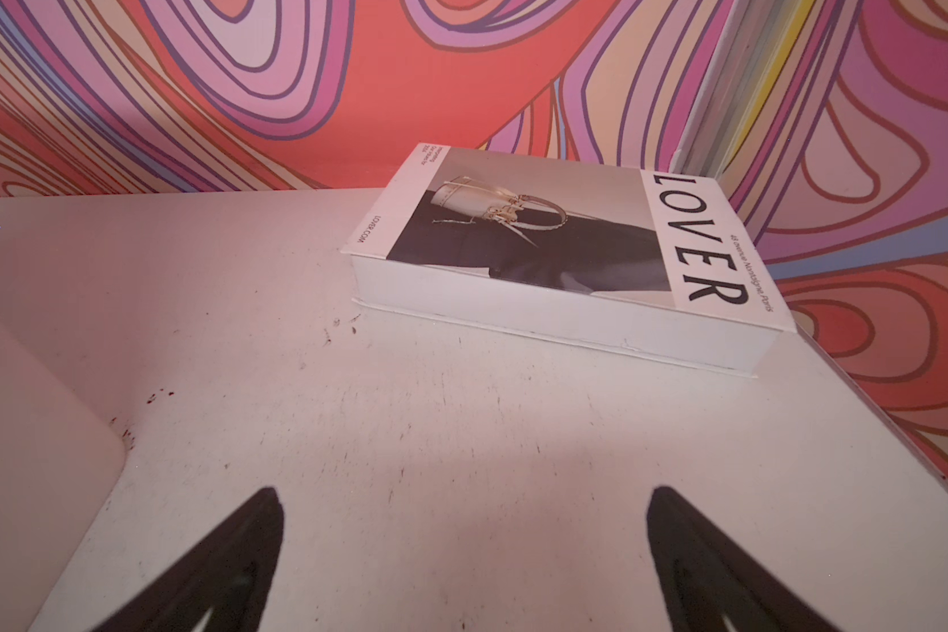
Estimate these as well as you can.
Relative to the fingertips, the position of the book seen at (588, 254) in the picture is higher.
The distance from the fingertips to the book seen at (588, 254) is 19.0 cm.
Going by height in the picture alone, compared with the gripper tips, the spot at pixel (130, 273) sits higher.
